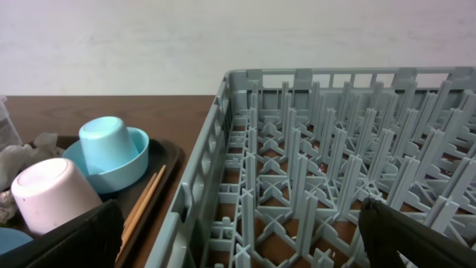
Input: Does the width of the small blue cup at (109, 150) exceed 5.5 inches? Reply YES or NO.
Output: NO
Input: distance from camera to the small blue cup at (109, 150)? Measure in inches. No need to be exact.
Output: 12
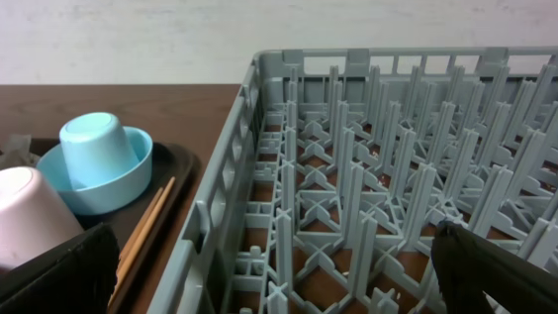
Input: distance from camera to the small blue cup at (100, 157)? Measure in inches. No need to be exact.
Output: 12
